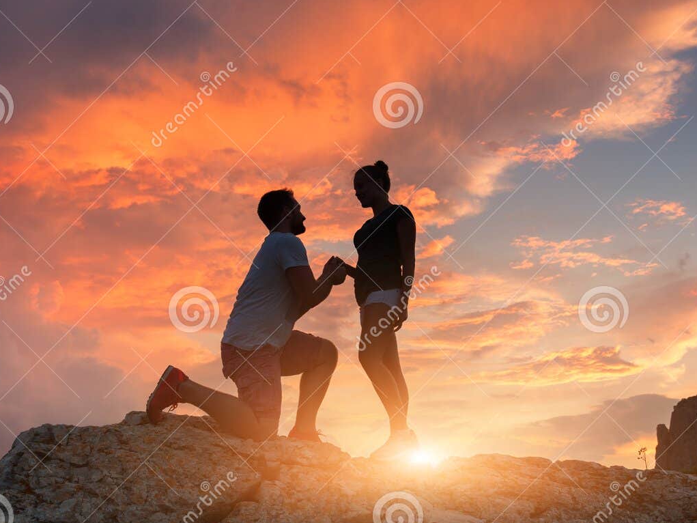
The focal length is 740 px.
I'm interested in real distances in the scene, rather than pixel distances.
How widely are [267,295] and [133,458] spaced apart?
7.40 feet

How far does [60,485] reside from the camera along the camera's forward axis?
7.16 metres

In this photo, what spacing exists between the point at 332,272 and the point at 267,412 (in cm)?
178

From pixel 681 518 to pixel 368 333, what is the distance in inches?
151

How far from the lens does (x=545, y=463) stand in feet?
29.6

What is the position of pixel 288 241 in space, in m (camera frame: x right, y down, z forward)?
(-0.69, -0.23, 8.39)

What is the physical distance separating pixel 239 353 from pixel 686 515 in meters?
5.05

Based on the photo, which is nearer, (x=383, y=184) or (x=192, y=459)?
(x=192, y=459)

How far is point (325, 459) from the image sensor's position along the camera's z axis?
798 cm

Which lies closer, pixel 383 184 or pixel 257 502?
pixel 257 502

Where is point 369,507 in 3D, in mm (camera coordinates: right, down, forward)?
(188, 2333, 7131)

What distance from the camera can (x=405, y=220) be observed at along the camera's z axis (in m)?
9.22

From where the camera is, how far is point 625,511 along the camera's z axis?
318 inches

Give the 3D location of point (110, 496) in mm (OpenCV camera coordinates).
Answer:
(-2293, 2267, 7055)

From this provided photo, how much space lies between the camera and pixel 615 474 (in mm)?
8846

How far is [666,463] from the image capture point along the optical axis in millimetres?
54308

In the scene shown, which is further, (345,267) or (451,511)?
(345,267)

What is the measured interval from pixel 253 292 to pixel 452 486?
3.01 m

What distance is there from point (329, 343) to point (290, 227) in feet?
4.75

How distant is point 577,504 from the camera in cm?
797

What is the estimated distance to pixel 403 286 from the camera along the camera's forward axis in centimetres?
922
